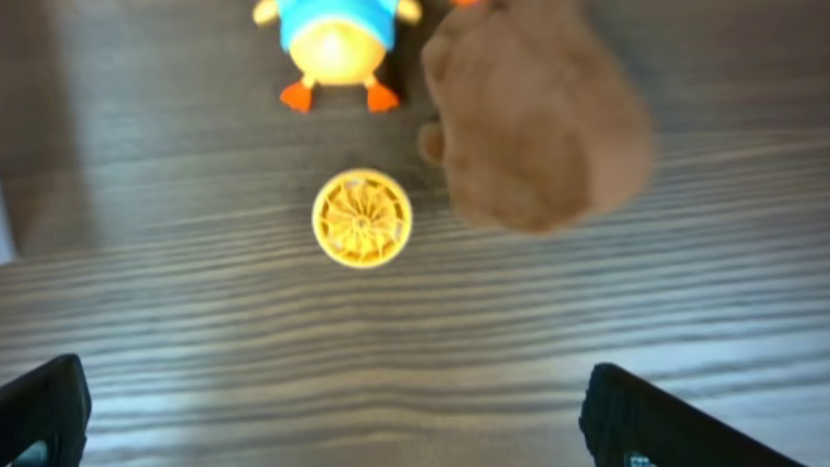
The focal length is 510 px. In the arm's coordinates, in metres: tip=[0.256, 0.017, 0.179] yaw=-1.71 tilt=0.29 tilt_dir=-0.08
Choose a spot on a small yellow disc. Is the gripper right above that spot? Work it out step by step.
Small yellow disc: at (360, 203)
Spot straight below the gripper: (352, 219)
Gap right in the picture ≈ 0.005 m
Gap up in the picture ≈ 0.008 m
Picture right, in the arm's axes = (cos(yaw), sin(yaw)) = (cos(-1.71), sin(-1.71)) = (-0.139, -0.990)
Picture up, in the arm's axes = (-sin(yaw), cos(yaw)) = (0.990, -0.139)
Move = gap right * picture right + gap up * picture up = 0.005 * (-0.139, -0.990) + 0.008 * (0.990, -0.139) = (0.007, -0.006) m
Target = tip + move = (0.256, 0.017) + (0.007, -0.006) = (0.263, 0.011) m
Distance to move = sqrt(0.007^2 + (-0.006)^2) = 0.009 m
Lined up (within 0.02 m)? 0.009 < 0.02, so yes
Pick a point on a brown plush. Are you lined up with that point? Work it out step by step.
Brown plush: at (539, 142)
Spot straight below the gripper: (352, 219)
Gap right in the picture ≈ 0.075 m
Gap up in the picture ≈ 0.041 m
Picture right, in the arm's axes = (cos(yaw), sin(yaw)) = (cos(-1.71), sin(-1.71)) = (-0.139, -0.990)
Picture up, in the arm's axes = (-sin(yaw), cos(yaw)) = (0.990, -0.139)
Move = gap right * picture right + gap up * picture up = 0.075 * (-0.139, -0.990) + 0.041 * (0.990, -0.139) = (0.030, -0.080) m
Target = tip + move = (0.256, 0.017) + (0.030, -0.080) = (0.286, -0.063) m
Distance to move = sqrt(0.030^2 + (-0.080)^2) = 0.085 m
Lined up (within 0.02 m)? 0.085 >= 0.02, so no
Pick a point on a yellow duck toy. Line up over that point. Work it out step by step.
Yellow duck toy: at (337, 8)
Spot straight below the gripper: (352, 219)
Gap right in the picture ≈ -0.007 m
Gap up in the picture ≈ 0.099 m
Picture right, in the arm's axes = (cos(yaw), sin(yaw)) = (cos(-1.71), sin(-1.71)) = (-0.139, -0.990)
Picture up, in the arm's axes = (-sin(yaw), cos(yaw)) = (0.990, -0.139)
Move = gap right * picture right + gap up * picture up = -0.007 * (-0.139, -0.990) + 0.099 * (0.990, -0.139) = (0.099, -0.007) m
Target = tip + move = (0.256, 0.017) + (0.099, -0.007) = (0.355, 0.010) m
Distance to move = sqrt(0.099^2 + (-0.007)^2) = 0.099 m
Lined up to begin with (within 0.02 m)? 0.099 >= 0.02, so no
